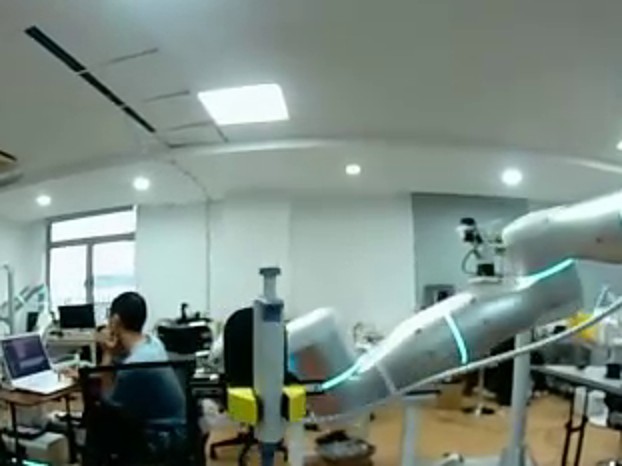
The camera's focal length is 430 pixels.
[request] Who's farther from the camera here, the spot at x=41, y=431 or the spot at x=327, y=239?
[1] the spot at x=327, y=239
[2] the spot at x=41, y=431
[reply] [1]
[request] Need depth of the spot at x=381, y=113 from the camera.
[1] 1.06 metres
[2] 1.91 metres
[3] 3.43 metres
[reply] [3]
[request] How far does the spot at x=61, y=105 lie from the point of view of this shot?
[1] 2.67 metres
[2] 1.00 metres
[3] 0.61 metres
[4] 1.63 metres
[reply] [1]
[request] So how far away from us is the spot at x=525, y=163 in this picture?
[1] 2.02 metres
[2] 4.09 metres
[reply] [2]
